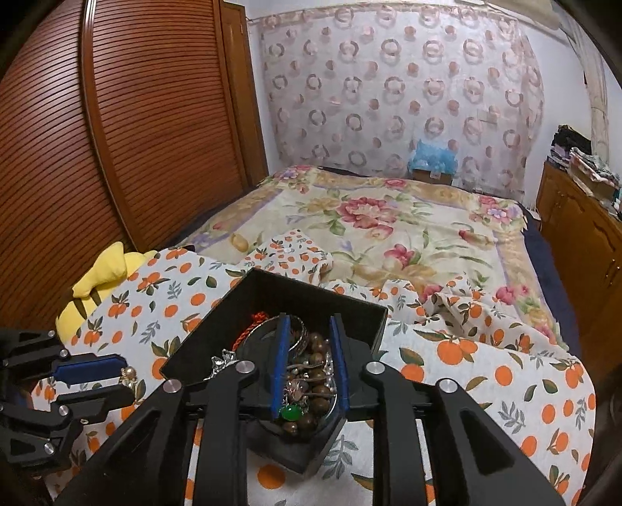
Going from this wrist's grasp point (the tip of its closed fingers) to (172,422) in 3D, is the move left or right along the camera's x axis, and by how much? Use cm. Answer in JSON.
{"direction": "left", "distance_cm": 4.0}

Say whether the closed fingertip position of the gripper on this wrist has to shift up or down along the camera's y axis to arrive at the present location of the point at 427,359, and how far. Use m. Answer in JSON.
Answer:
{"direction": "down", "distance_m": 0.049}

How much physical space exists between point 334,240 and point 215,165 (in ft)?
2.33

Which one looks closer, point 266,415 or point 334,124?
point 266,415

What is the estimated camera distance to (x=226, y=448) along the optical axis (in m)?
0.04

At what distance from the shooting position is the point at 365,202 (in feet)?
3.43

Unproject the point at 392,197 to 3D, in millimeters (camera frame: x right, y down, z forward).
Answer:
(390, -308, 1062)

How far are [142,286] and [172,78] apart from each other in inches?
36.36

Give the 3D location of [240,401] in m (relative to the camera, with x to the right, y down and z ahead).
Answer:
(-0.022, 0.043, 0.063)

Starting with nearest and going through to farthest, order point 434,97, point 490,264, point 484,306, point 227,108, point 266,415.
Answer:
point 266,415 → point 484,306 → point 490,264 → point 227,108 → point 434,97

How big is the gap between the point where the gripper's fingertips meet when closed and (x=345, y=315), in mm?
63

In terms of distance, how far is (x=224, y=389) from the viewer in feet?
0.21

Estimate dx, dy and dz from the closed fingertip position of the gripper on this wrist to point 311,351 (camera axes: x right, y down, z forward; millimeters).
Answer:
(0, 36, 57)

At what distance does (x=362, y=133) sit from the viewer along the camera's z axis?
66.73 inches

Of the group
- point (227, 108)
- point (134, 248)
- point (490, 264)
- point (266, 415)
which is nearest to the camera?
point (266, 415)

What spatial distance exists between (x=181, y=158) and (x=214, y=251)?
482mm

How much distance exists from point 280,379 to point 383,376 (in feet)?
0.12

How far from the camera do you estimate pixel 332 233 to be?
0.86 meters

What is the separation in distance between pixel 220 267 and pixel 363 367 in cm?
27.7

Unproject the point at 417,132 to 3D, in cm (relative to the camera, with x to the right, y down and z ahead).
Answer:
(82.5, -99.7, 151.0)

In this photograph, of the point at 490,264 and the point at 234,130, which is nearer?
the point at 490,264

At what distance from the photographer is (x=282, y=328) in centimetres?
10.9

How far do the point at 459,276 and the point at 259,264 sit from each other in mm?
579

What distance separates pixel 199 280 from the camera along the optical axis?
11.86 inches

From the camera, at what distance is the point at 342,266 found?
27.53 inches

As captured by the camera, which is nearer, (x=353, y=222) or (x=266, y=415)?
(x=266, y=415)

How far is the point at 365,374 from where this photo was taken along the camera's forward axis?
75 mm
